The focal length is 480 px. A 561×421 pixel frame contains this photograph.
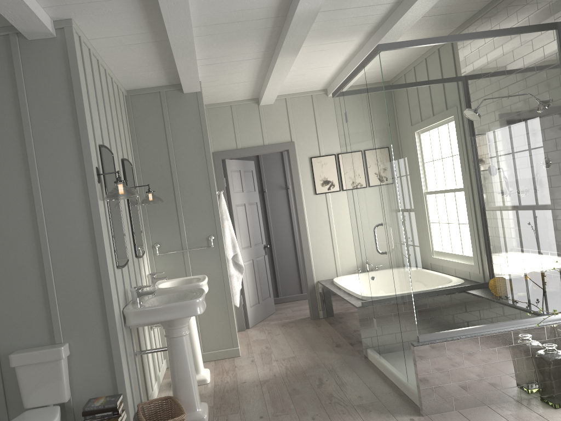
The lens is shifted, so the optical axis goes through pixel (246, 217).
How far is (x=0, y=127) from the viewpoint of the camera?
9.89ft

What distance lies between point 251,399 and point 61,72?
2.69 metres

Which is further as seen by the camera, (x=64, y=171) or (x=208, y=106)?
(x=208, y=106)

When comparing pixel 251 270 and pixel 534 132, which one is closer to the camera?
pixel 534 132

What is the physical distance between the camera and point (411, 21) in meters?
3.67

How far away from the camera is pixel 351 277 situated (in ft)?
19.0

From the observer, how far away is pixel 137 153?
4.79m

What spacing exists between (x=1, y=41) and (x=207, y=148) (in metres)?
2.19

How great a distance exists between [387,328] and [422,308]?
0.67 metres

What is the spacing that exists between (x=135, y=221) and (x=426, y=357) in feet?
8.36

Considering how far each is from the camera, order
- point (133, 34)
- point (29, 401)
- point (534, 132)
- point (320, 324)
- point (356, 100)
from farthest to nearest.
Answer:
1. point (320, 324)
2. point (356, 100)
3. point (133, 34)
4. point (534, 132)
5. point (29, 401)

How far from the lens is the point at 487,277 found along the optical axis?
10.2 ft

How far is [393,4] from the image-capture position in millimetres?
3542

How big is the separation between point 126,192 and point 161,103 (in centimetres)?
198

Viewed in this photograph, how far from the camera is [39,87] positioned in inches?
119

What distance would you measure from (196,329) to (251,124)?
8.90 feet

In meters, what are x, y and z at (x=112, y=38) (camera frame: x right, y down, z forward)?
(-0.95, -1.27, 3.43)

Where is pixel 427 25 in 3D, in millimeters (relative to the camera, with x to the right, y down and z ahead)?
(1542, -1638, 4121)

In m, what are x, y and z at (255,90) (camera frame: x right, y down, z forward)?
(0.10, -1.45, 5.52)

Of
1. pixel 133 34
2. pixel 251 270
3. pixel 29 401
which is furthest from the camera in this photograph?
pixel 251 270

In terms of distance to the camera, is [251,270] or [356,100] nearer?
[356,100]

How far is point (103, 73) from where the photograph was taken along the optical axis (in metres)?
3.84

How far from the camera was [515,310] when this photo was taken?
10.2ft
